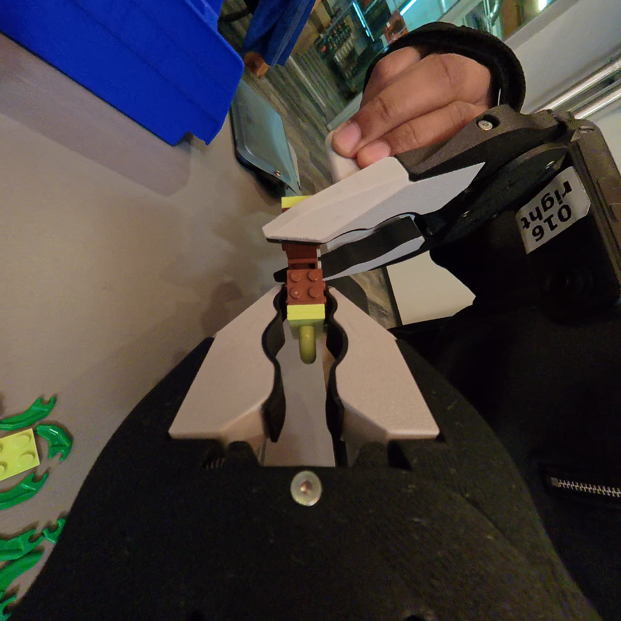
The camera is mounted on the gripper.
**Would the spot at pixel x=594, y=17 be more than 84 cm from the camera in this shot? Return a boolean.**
true

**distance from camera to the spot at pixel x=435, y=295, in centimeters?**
264.9 cm from the camera.

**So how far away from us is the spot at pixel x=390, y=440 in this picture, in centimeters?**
Close to 6.3 cm.

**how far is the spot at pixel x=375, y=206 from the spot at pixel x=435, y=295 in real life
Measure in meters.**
About 2.828 m.

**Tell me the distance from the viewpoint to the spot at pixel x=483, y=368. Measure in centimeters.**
26.7 cm from the camera.

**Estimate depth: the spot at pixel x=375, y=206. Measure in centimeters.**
Roughly 11.1 cm.

